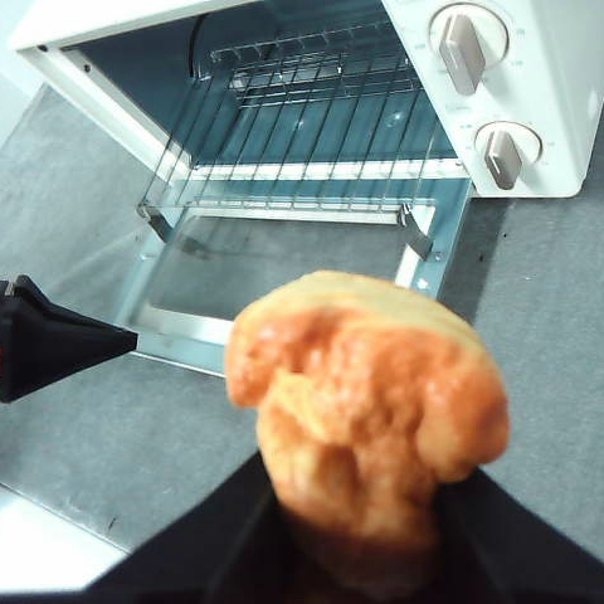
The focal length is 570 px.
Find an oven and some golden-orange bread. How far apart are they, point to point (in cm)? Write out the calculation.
Oven: at (546, 76), depth ≈ 26.5 cm
Golden-orange bread: at (364, 403), depth ≈ 8.2 cm
Gap in the image plane ≈ 14.8 cm
Depth gap = 26.5 - 8.2 = 18.3 cm
Distance = √(gap in the image plane² + depth gap²) = √(14.8² + 18.3²) = 23.5 cm
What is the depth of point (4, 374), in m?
0.333
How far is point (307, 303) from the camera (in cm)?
9.4
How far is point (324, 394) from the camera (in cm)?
8.4
